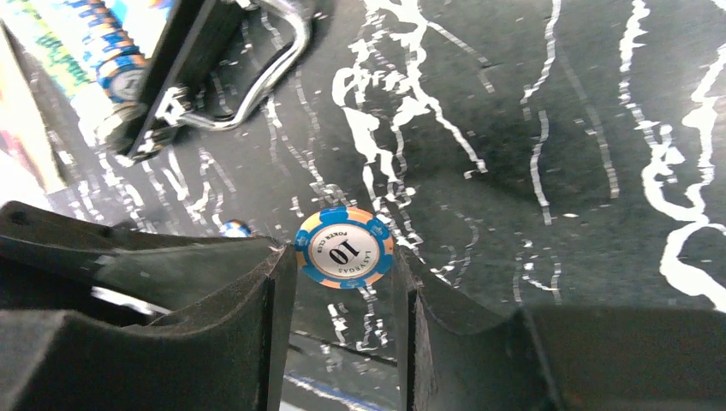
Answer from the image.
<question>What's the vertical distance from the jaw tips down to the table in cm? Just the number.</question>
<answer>7.2</answer>
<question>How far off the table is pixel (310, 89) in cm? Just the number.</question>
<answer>0.0</answer>
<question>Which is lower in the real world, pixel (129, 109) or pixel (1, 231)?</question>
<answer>pixel (129, 109)</answer>
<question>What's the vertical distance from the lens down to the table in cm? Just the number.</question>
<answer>17.0</answer>
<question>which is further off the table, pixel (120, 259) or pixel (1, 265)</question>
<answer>pixel (1, 265)</answer>
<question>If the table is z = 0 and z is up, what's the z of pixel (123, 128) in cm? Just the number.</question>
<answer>3.9</answer>
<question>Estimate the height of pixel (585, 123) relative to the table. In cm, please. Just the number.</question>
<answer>0.0</answer>
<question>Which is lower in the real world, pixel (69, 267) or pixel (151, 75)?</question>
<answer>pixel (151, 75)</answer>
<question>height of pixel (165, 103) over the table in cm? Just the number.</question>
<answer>3.4</answer>
